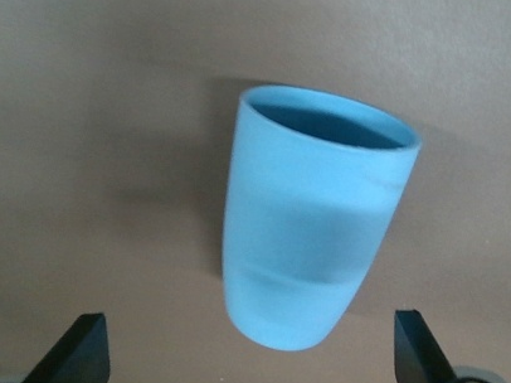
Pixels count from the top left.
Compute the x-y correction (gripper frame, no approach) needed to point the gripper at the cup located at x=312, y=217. Right 0.022 meters, then up 0.029 meters.
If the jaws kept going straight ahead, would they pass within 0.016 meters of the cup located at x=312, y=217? No.
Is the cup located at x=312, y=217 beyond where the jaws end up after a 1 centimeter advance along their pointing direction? Yes.
